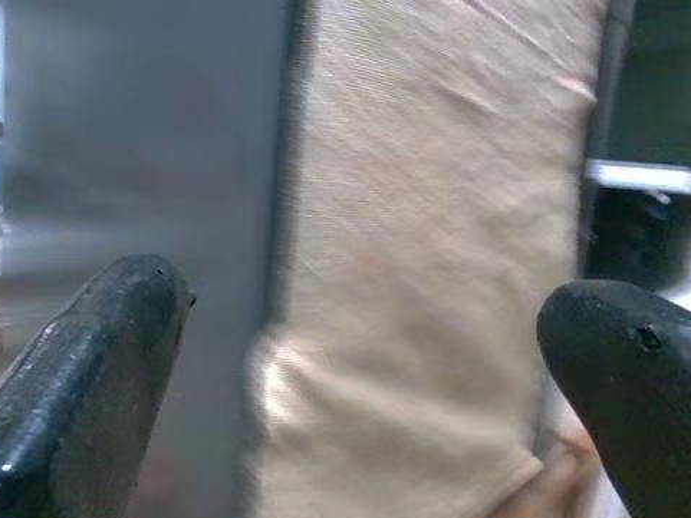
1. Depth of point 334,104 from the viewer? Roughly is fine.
32 cm
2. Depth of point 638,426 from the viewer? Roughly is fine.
8 cm
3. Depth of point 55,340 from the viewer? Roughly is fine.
7 cm
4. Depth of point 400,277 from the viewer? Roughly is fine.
39 cm
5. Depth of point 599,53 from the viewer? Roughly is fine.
57 cm
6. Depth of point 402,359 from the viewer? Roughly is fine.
41 cm
